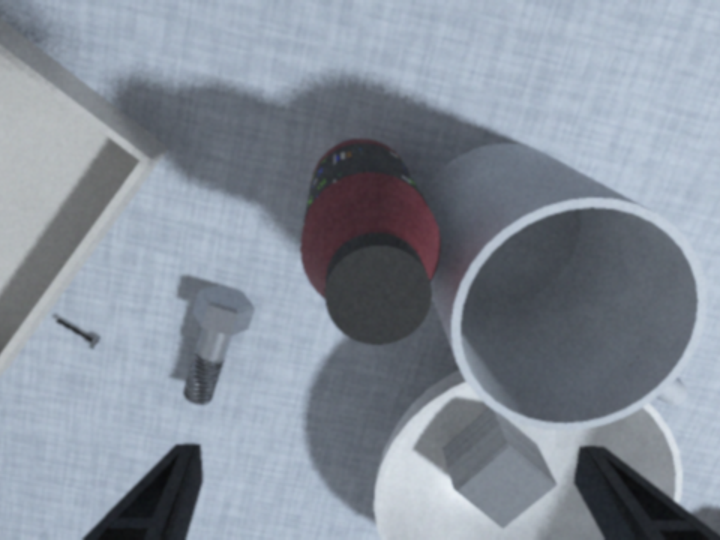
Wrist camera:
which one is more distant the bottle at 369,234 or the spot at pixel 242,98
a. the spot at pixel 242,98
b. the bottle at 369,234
a

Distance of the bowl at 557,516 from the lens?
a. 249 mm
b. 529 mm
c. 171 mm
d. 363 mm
d

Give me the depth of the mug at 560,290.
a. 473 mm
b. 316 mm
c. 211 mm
b

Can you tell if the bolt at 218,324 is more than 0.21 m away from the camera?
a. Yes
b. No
a

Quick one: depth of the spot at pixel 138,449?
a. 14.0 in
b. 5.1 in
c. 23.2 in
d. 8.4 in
a

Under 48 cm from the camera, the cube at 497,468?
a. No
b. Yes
b

